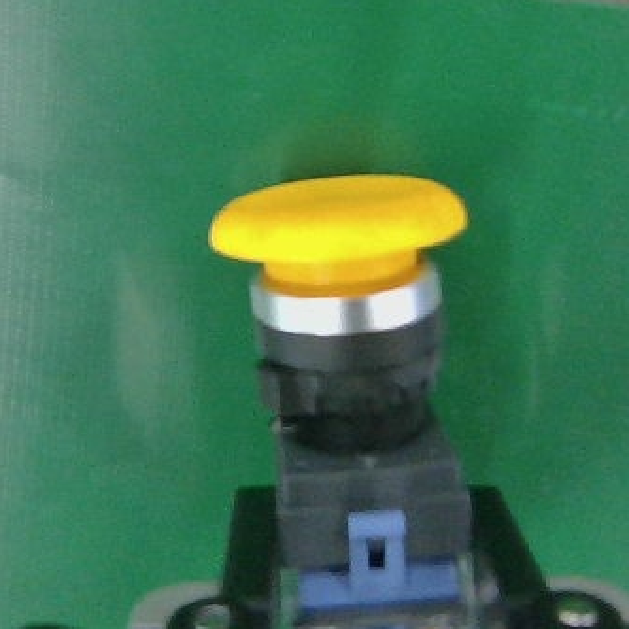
the yellow-capped button near (x=342, y=233) depth from viewpoint: 135 millimetres.
max dimension of the yellow-capped button near (x=342, y=233): 40 millimetres.
